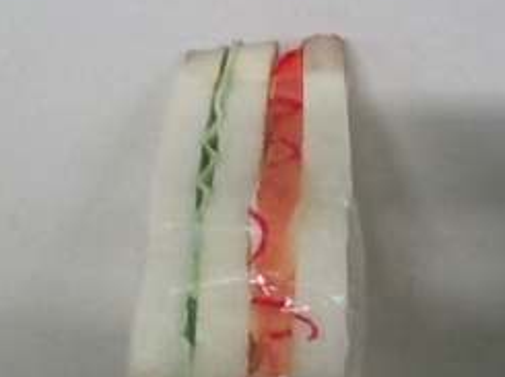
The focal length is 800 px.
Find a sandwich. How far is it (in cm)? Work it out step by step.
Pixel: (246, 351)
Edge pixels: (131, 344), (362, 351)
Size in the image = √((362 − 131)² + (351 − 344)²) = 231 px
Physical size ≈ 5.2 cm
Depth = focal length × physical size / size in the image = 800 × 5.2 / 231 = 18.0 cm
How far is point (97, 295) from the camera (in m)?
0.256
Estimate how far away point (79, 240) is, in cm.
25.2
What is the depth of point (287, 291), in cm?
18.1
